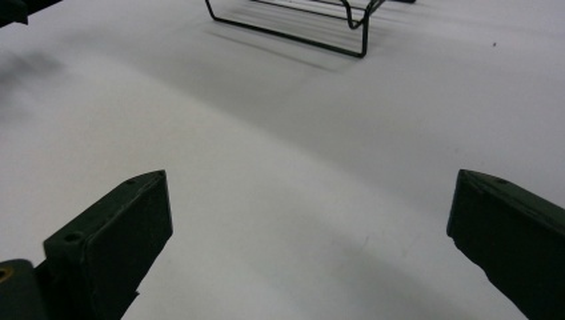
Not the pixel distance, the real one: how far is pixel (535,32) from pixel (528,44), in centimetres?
1.8 cm.
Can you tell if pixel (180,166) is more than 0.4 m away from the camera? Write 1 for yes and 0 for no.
0
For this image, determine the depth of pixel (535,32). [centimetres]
23.1 cm.
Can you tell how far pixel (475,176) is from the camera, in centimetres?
8.1 cm.
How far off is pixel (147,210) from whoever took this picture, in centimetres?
7.9 cm.
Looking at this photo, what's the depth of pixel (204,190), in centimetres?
18.6 cm.
